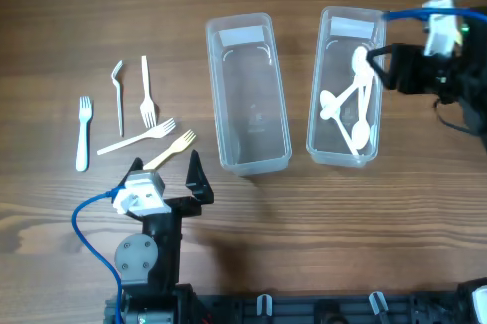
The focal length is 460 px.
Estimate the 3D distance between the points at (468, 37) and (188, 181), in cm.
44.3
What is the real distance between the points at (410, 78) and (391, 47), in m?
0.06
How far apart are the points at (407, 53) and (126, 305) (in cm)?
52.7
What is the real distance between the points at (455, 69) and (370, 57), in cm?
14.3
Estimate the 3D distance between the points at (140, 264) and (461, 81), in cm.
47.7
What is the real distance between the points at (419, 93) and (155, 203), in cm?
42.7
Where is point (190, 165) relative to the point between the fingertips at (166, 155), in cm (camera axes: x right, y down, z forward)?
4.9, 1.5, -3.7
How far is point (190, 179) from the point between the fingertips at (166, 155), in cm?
8.8
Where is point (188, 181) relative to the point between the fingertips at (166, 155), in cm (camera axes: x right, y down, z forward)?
5.3, 3.8, -6.1
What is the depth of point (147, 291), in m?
0.61
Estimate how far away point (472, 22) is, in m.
0.54
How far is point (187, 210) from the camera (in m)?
0.71
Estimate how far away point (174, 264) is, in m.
0.67
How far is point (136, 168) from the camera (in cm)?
74.8
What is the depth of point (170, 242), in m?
0.68
